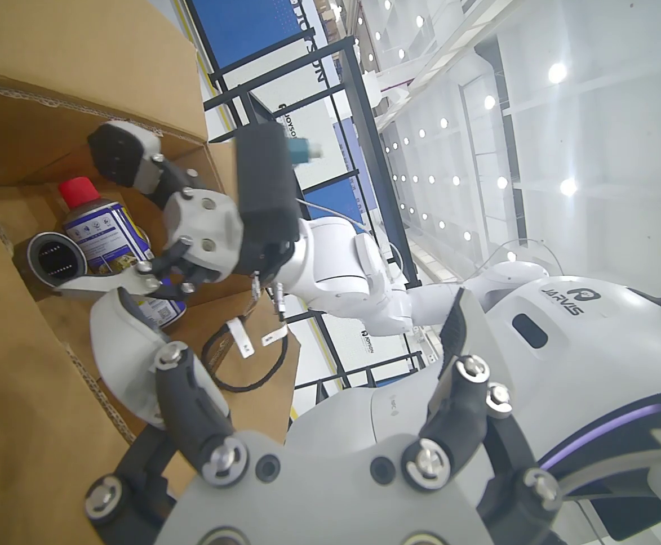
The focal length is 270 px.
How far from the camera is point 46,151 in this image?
0.213 metres

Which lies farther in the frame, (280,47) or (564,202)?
(564,202)

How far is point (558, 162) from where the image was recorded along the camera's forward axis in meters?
4.287

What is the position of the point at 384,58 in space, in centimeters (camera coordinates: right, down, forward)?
(111.7, -446.7, 555.2)

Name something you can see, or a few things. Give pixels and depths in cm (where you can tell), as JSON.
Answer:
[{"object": "cylinder", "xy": [53, 257]}, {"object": "can", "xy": [107, 231], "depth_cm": 28.1}]

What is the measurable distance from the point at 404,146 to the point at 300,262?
746.5 cm

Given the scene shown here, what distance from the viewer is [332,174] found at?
9.819ft

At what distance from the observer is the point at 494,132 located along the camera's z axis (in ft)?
16.201

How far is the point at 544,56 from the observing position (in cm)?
391.9

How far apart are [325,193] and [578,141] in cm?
416.9

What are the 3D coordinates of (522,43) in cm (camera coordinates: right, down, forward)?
(305.7, -366.3, 408.2)

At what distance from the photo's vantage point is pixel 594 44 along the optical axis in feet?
11.234

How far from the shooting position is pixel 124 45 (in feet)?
0.696

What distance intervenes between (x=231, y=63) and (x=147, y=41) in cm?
309.4

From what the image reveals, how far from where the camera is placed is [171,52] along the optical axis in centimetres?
28.8

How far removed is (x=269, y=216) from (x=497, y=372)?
4.70 inches

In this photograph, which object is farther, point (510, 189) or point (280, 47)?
point (510, 189)

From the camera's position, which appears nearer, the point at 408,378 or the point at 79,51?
the point at 79,51
